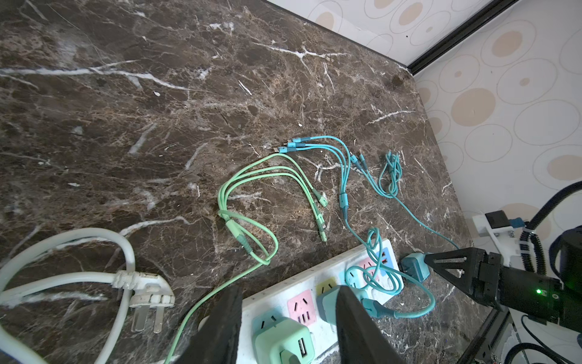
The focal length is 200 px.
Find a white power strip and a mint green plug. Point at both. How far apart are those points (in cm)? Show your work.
White power strip: at (271, 302), depth ≈ 21.5 cm
Mint green plug: at (283, 343), depth ≈ 16.6 cm
Gap in the image plane ≈ 1.5 cm
Depth gap = 21.5 - 16.6 = 4.9 cm
Total distance = sqrt(gap in the image plane^2 + depth gap^2) = sqrt(1.5^2 + 4.9^2) = 5.1 cm
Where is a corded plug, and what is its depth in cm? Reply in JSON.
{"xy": [152, 294], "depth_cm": 16.7}
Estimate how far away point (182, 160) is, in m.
0.23
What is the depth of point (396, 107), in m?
0.56
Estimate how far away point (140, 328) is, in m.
0.16
